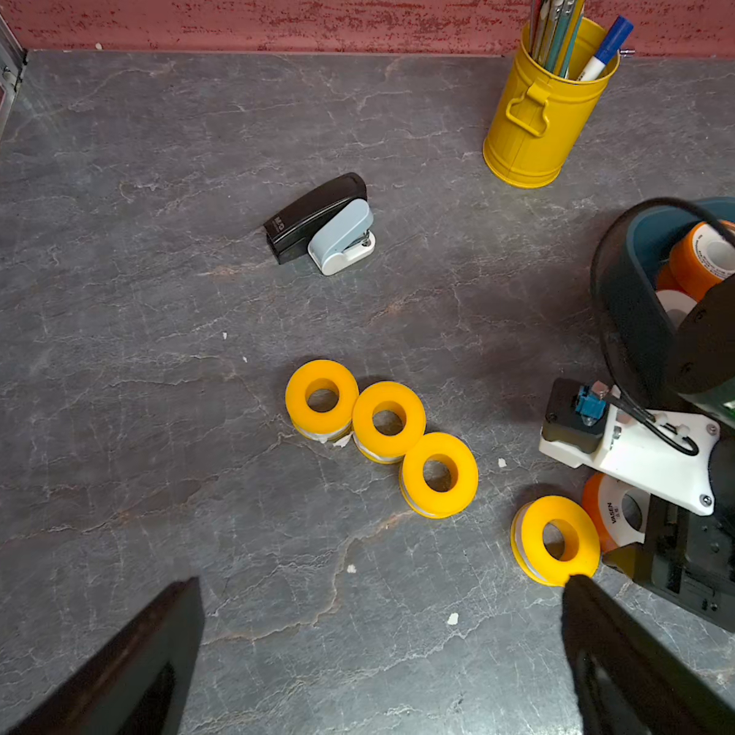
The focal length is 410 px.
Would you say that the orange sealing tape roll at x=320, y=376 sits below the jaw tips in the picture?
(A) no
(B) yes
(A)
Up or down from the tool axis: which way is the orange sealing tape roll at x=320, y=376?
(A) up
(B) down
(B)
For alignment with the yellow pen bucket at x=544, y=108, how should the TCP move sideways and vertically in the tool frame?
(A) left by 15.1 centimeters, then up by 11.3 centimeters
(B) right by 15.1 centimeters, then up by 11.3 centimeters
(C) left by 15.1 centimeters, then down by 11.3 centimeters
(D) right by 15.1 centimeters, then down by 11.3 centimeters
(B)
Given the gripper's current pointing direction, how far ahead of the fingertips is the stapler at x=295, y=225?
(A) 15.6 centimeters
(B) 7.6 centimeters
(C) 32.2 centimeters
(C)
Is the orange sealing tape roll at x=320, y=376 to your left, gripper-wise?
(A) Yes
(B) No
(A)
